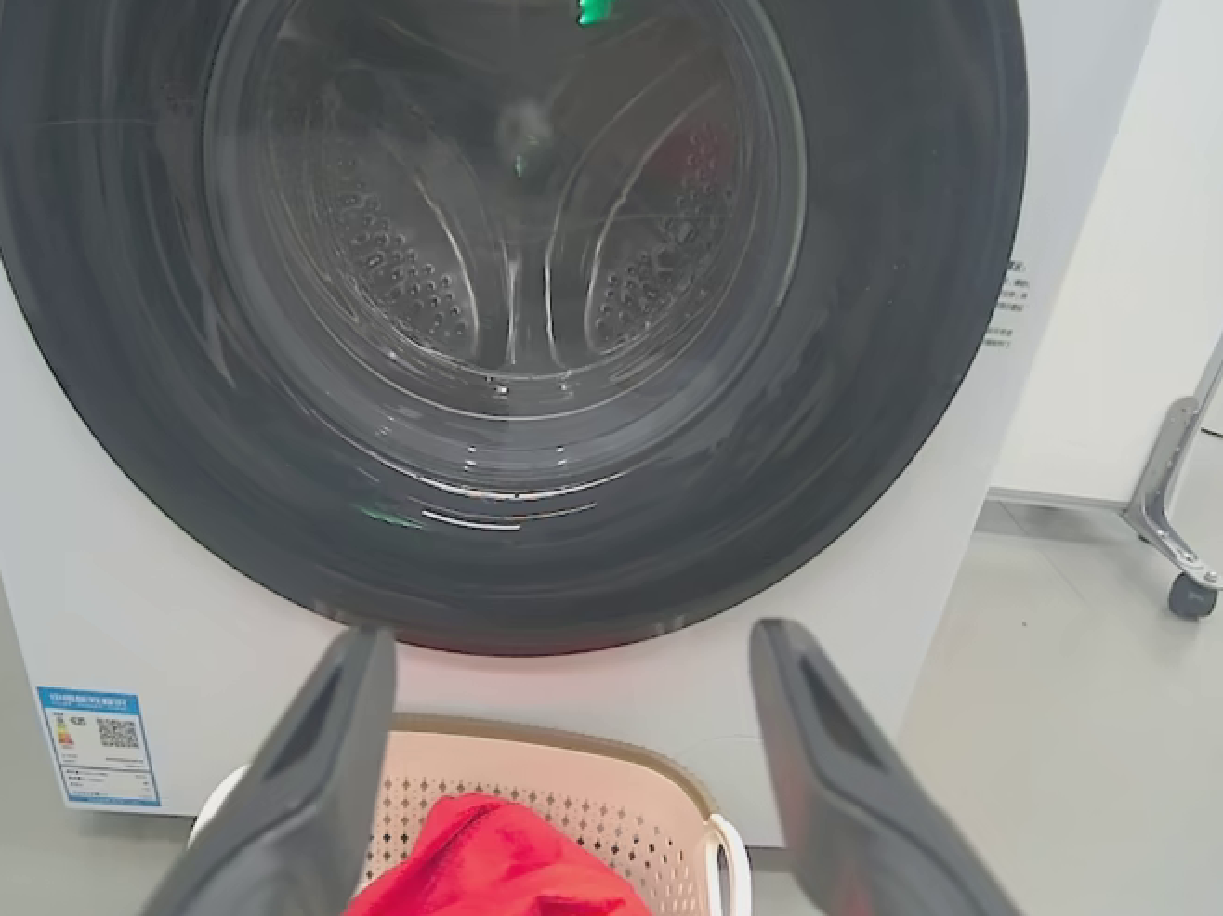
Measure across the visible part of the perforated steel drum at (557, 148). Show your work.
True size ~ 28.5 cm
Edges: (238, 270), (784, 62)
Size in pixels = sqrt((784 - 238)**2 + (270 - 62)**2) = 584 px
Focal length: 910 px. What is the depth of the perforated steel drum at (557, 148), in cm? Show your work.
Distance from the camera = focal length * true size / size in pixels = 910 * 28.5 / 584 = 44.4 cm
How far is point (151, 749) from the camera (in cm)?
58.6
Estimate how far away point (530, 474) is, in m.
0.502
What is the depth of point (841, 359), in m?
0.451
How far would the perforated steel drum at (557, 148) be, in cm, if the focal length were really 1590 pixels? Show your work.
Distance from the camera = focal length * true size / size in pixels = 1590 * 28.5 / 584 = 77.6 cm
